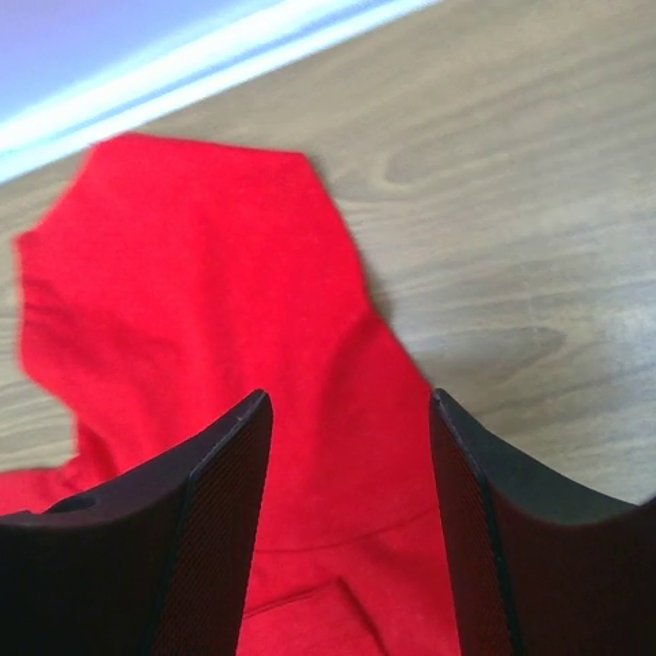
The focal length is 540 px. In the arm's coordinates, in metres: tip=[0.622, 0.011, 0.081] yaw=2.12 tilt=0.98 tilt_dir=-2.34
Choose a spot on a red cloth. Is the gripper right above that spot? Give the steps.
Red cloth: pixel (193, 279)
Spot straight below the gripper: (407, 392)
Gap right in the picture ≈ -0.095 m
Gap up in the picture ≈ 0.050 m
Picture right, in the arm's axes = (cos(yaw), sin(yaw)) = (cos(2.12), sin(2.12)) = (-0.522, 0.853)
Picture up, in the arm's axes = (-sin(yaw), cos(yaw)) = (-0.853, -0.522)
Move = gap right × picture right + gap up × picture up = -0.095 × (-0.522, 0.853) + 0.050 × (-0.853, -0.522) = (0.007, -0.107) m
Target = tip + move = (0.622, 0.011) + (0.007, -0.107) = (0.629, -0.096) m
Length of the move = √(0.007² + (-0.107)²) = 0.107 m
Lined up (within 0.02 m)? 0.107 ≥ 0.02, so no
